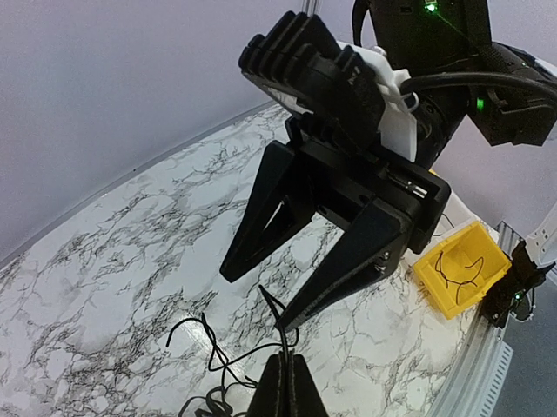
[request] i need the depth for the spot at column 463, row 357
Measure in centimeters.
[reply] 41.1 centimeters.
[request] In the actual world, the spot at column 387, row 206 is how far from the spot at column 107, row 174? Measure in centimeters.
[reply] It comes to 59.6 centimeters.
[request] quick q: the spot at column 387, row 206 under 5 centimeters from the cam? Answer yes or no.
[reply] No
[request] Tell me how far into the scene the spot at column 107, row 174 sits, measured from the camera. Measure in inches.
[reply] Depth: 21.3 inches.
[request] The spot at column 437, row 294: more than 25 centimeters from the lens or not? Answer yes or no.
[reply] Yes
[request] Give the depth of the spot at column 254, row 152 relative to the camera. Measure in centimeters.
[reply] That's 65.9 centimeters.
